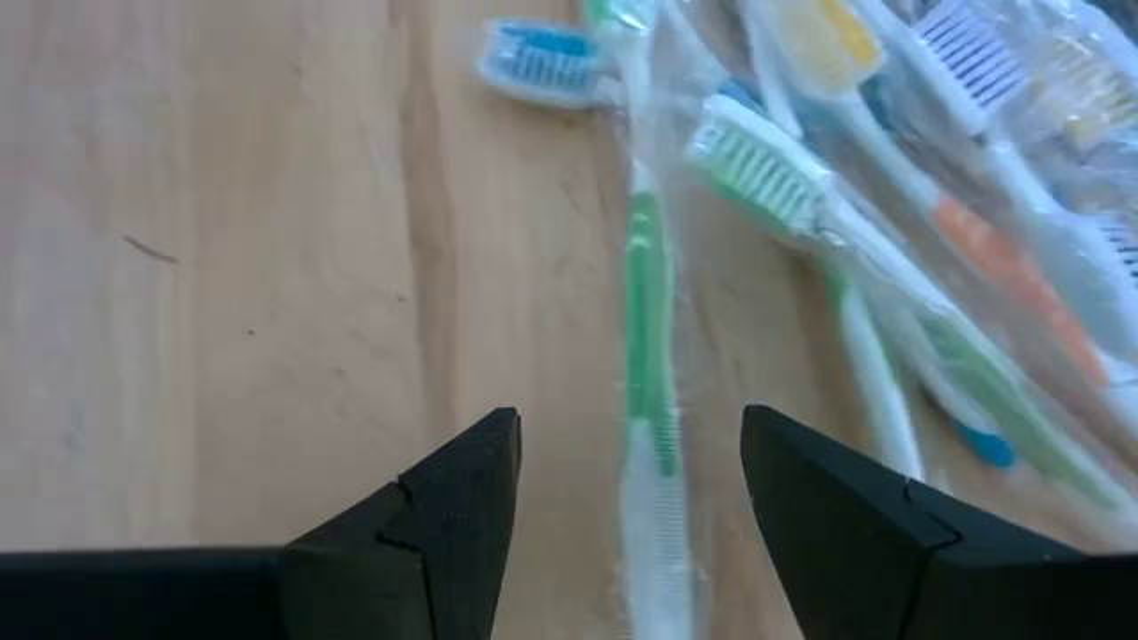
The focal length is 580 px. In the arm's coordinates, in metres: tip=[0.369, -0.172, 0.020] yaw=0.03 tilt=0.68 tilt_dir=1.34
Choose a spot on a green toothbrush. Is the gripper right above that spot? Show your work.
Green toothbrush: pixel (644, 356)
Where the gripper would land: (598, 439)
Offset right in the picture ~ 0.009 m
Offset up in the picture ~ 0.018 m
Picture right, in the arm's axes = (cos(yaw), sin(yaw)) = (cos(0.03), sin(0.03)) = (1.000, 0.030)
Picture up, in the arm's axes = (-sin(yaw), cos(yaw)) = (-0.030, 1.000)
Move = offset right * picture right + offset up * picture up = 0.009 * (1.000, 0.030) + 0.018 * (-0.030, 1.000) = (0.008, 0.018) m
Goal = tip + move = (0.369, -0.172) + (0.008, 0.018) = (0.377, -0.154) m
Distance to move = sqrt(0.008**2 + 0.018**2) = 0.01970 m
Lined up (within 0.02 m)? 0.01970 < 0.02, so yes
